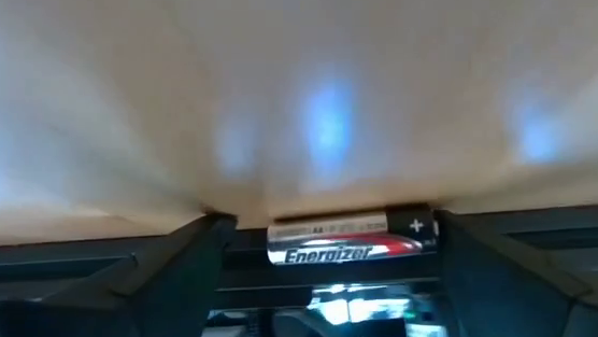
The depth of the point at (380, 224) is 0.099 m.
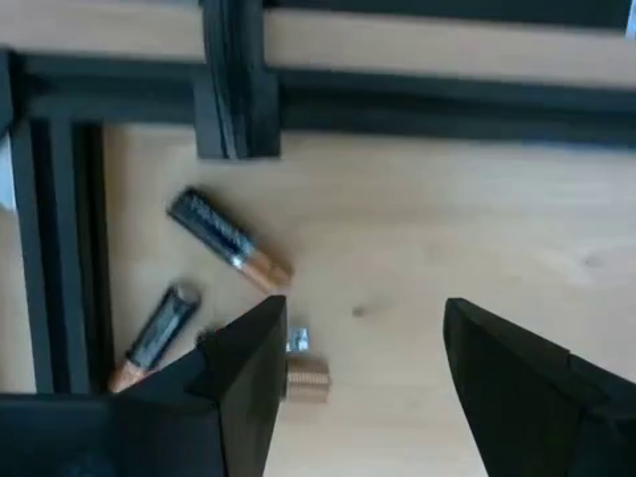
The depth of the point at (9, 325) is 0.162 m.
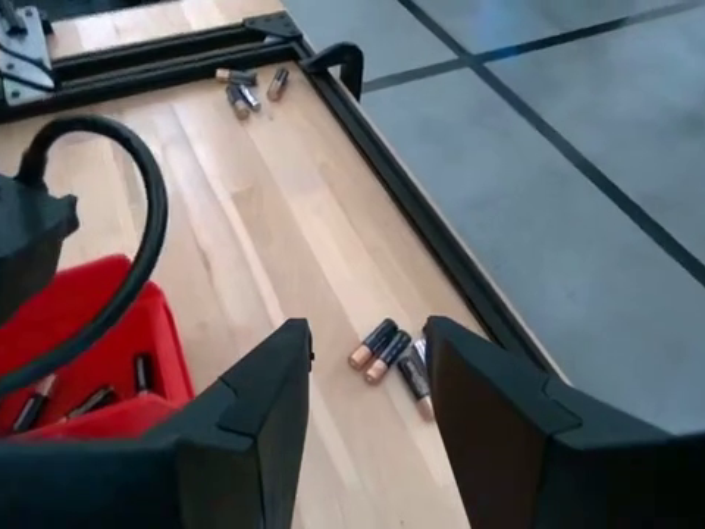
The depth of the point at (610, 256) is 1.569 m.
